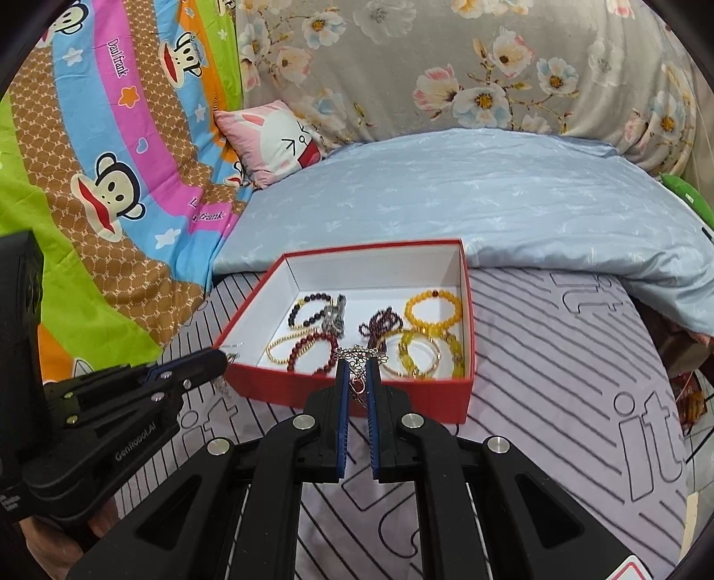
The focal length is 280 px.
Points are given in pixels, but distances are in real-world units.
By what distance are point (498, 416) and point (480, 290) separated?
162 millimetres

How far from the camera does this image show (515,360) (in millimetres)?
224

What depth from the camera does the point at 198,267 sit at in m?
0.469

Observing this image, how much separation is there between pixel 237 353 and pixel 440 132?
1.009 meters

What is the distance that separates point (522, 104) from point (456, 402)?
1.076m

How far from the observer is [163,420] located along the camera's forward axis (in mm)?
90

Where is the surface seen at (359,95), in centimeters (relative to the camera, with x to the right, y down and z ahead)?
(0.5, -77.9, 84.2)

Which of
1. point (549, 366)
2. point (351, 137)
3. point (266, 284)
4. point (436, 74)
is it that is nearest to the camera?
point (549, 366)

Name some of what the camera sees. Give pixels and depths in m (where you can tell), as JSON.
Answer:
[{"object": "silver chain", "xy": [357, 357]}, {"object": "red box", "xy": [439, 401], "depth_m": 0.177}]

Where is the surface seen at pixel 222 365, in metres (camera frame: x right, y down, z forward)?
(-0.088, 0.042, 0.162)

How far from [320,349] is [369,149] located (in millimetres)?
862

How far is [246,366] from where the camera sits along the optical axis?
0.692 ft

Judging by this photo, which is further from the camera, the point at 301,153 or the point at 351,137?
the point at 351,137

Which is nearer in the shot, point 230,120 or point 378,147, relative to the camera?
point 230,120

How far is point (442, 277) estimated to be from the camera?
32.2 cm

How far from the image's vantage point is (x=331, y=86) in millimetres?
830

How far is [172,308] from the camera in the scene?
1.491 ft

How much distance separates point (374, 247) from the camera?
32.1 cm
